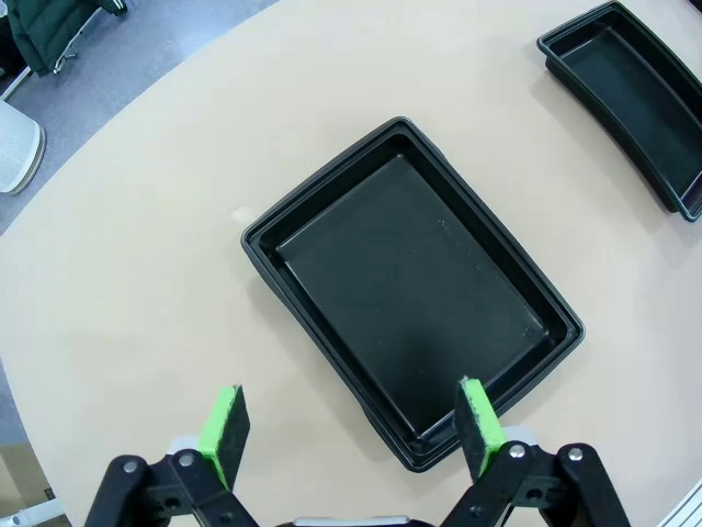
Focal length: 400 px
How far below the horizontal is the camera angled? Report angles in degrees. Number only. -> 77
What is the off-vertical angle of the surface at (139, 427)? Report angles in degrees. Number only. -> 90
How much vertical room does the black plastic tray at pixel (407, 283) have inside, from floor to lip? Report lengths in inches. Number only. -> 1.2
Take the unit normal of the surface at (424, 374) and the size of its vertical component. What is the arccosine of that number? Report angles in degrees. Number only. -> 1
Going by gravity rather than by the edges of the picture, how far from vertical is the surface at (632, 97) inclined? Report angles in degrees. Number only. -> 90
